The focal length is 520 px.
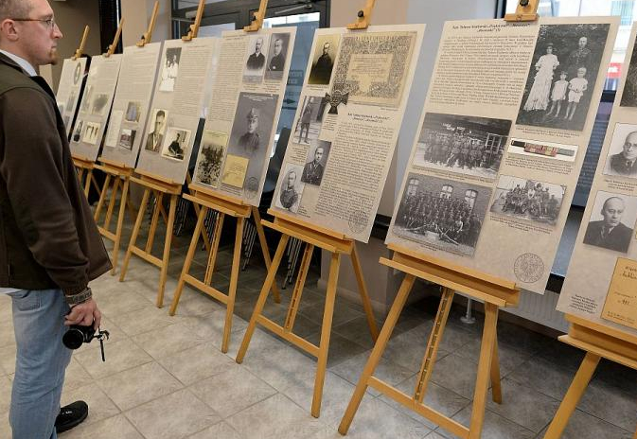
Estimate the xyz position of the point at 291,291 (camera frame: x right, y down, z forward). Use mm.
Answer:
(-203, 534, 3841)

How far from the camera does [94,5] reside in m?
7.90

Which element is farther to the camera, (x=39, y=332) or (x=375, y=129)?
(x=375, y=129)

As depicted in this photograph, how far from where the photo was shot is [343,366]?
9.17ft

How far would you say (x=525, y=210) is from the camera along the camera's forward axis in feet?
5.89

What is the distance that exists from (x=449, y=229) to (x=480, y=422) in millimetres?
693

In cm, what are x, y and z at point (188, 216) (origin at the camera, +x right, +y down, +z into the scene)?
(-137, -3, 549)

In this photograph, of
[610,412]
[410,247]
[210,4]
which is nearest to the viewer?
[410,247]

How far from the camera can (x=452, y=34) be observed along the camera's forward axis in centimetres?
204

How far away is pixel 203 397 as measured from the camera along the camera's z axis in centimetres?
247

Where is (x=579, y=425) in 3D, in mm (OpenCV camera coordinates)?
(1186, 935, 2384)

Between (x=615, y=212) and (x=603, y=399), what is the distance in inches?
56.6

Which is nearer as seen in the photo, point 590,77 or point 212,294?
point 590,77

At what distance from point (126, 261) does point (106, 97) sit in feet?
4.90

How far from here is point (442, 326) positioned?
78.0 inches

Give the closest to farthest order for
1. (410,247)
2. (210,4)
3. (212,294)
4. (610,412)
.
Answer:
(410,247) < (610,412) < (212,294) < (210,4)

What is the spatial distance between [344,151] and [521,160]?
803 mm

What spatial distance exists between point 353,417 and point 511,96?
4.80 ft

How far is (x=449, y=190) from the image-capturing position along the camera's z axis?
198 cm

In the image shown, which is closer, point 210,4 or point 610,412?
point 610,412

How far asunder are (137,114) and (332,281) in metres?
2.40

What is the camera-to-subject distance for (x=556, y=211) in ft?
5.70

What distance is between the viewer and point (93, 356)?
2.82m
